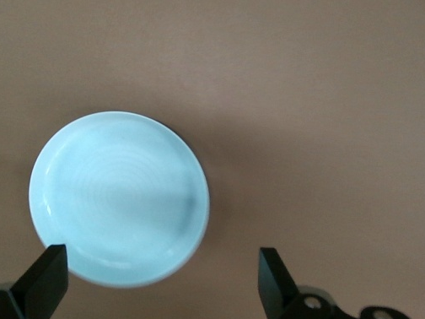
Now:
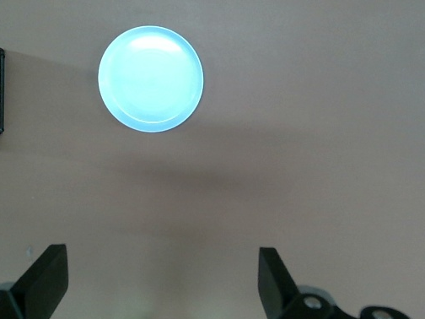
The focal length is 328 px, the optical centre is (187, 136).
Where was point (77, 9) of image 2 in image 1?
[15, 62]
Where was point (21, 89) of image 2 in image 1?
out of view
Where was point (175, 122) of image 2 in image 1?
[152, 274]
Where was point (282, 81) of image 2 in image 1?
[345, 235]
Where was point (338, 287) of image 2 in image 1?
out of view
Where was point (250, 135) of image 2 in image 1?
hidden
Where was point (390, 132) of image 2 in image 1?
out of view
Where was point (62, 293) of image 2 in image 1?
on the gripper
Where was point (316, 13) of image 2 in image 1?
[422, 134]
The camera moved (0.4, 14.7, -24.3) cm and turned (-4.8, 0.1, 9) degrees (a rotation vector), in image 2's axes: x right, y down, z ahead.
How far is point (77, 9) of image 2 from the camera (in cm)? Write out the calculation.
Same point in image 1: (15, 62)
Lens distortion: small
Without the rotation = (15, 62) rotated by (4.8, -0.1, -9) degrees = (-1, 61)
Shift in x = -1 - 77 = -78 px
Pixels from centre = -1 - 187 = -188 px
Depth = (focal length * move right - pixels from centre * move ahead) / shift = (328 * 0.4 - (-188) * (-24.3)) / (-78) = (131.2 - 4568.4) / (-78) = -4437.2 / (-78) = 56.9 cm
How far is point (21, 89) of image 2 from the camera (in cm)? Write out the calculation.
Same point in image 1: out of view, so can't triangulate
Estimated depth ~ 60.3 cm
